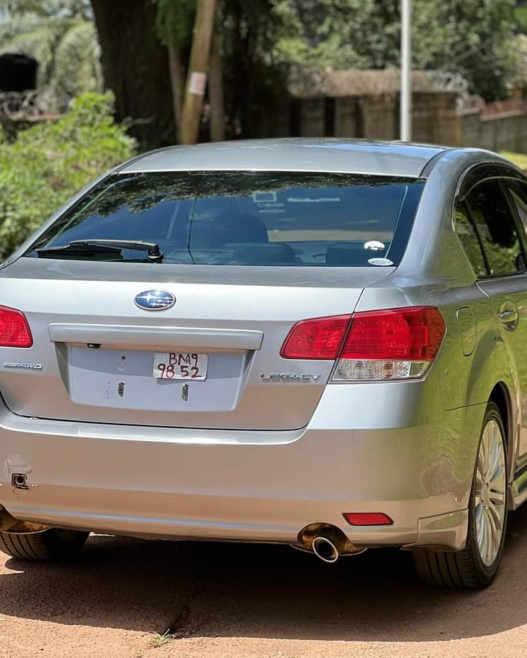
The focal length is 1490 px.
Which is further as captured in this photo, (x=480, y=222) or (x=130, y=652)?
(x=480, y=222)

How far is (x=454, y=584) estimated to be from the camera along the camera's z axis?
538cm

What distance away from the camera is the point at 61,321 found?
15.8ft

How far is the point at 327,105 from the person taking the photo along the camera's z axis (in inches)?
1329

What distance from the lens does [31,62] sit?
26.5m

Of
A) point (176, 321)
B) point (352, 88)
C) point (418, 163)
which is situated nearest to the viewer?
point (176, 321)

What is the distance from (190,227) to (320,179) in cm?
53

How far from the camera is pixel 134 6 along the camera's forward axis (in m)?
25.3

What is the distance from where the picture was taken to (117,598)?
5.37 m

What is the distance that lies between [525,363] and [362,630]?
1403 millimetres

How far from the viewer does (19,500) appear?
493cm

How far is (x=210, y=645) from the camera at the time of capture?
189 inches

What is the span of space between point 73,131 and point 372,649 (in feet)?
48.6

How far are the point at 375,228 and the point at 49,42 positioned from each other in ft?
153

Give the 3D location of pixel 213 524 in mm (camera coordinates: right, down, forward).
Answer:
(-158, 626, 4752)

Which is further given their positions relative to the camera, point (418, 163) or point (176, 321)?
point (418, 163)

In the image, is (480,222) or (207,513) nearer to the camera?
(207,513)

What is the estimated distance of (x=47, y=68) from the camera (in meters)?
49.9

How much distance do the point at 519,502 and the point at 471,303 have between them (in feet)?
3.38

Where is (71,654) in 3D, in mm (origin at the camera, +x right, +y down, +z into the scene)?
(-605, 1029, 4706)

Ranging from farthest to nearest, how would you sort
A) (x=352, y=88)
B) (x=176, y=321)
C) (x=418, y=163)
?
1. (x=352, y=88)
2. (x=418, y=163)
3. (x=176, y=321)

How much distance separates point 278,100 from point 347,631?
2741cm

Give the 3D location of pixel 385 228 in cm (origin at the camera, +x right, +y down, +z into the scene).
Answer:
(43, -35, 523)
